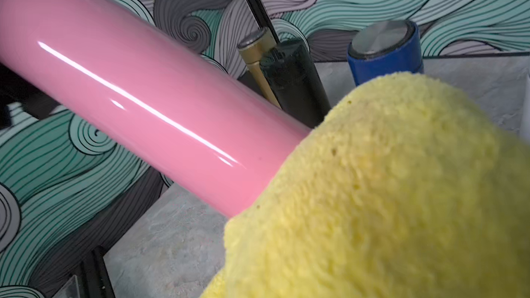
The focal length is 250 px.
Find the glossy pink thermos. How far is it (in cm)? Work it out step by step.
Location: (133, 92)
Opposite edges: (102, 131), (167, 35)
Size in the image = √((167 - 102)² + (131 - 35)²) = 116 px
True size ≈ 5.4 cm
Depth = focal length × true size / size in the image = 250 × 5.4 / 116 = 11.6 cm
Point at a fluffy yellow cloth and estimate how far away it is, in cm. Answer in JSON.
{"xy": [423, 228], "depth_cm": 4.8}
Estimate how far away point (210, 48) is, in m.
0.745
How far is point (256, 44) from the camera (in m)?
0.415
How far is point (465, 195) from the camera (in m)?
0.050
